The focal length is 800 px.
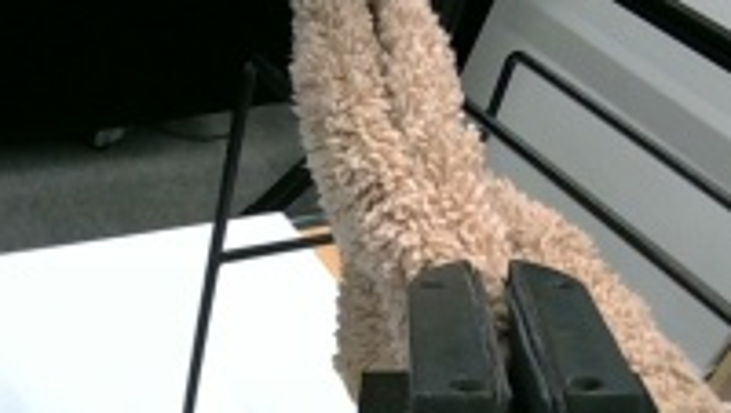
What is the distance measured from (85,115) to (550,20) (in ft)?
3.19

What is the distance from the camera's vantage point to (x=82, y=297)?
1.652ft

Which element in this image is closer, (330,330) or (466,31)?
(330,330)

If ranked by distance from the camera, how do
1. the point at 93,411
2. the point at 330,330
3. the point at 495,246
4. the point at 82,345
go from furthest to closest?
the point at 330,330, the point at 82,345, the point at 93,411, the point at 495,246

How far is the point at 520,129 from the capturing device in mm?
1749

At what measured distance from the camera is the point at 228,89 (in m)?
1.84

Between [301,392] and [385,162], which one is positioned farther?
[301,392]

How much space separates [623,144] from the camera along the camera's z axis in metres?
1.54

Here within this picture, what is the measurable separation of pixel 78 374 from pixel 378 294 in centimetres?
36.3

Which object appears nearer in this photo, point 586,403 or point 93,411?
point 586,403

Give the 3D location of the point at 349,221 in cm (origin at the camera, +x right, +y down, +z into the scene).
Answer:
(-0.3, 0.3, 14.7)

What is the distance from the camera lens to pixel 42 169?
1691mm

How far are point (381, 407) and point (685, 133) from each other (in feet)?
4.84

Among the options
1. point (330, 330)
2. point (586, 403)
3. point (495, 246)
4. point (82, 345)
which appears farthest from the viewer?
point (330, 330)

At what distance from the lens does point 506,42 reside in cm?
175.3

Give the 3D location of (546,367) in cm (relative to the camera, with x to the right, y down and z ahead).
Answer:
(1.9, 1.7, 8.3)

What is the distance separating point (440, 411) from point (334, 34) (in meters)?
0.11

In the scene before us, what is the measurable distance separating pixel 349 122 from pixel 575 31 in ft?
5.07

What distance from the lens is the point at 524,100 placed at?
5.692 feet

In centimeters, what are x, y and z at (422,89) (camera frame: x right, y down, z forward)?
(1.2, -2.4, 16.8)

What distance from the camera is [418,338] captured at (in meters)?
0.09

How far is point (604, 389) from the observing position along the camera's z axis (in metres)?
0.08

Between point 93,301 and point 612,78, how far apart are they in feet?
4.17
